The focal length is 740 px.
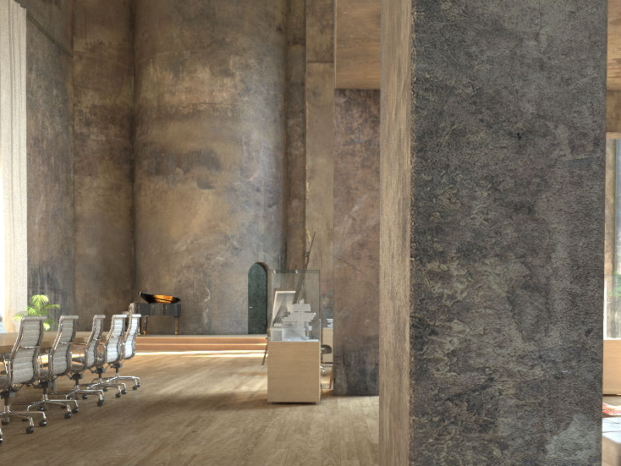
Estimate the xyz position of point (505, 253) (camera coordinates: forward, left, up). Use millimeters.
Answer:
(1697, -446, -46)

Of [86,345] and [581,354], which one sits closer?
[581,354]

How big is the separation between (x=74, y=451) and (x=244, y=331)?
1755 centimetres

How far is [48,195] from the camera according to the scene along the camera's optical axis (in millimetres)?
21414

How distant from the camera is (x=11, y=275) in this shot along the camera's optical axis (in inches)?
719

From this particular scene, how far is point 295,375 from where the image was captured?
27.4ft

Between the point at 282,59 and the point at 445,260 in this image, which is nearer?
the point at 445,260

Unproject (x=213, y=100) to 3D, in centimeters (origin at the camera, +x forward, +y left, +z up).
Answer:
(2348, 294, 398)

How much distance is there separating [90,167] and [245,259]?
562cm

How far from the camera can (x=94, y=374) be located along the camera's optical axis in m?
12.4

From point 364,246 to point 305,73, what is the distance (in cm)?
1688

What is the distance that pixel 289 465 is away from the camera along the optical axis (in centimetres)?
499

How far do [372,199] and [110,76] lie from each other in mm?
17290

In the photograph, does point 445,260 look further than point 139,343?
No

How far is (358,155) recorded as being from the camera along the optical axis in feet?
31.3

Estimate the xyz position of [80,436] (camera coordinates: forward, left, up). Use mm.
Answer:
(6195, 1950, -1723)

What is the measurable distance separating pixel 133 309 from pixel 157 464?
54.5 ft

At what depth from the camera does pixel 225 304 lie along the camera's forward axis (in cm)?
2290

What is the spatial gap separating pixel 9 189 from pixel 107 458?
14.7 metres

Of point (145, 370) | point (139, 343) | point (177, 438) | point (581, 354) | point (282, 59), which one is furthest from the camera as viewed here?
point (282, 59)

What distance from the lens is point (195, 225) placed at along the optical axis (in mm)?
23076

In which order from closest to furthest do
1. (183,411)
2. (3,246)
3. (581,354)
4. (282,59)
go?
(581,354) → (183,411) → (3,246) → (282,59)

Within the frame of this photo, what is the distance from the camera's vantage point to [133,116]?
83.2 feet
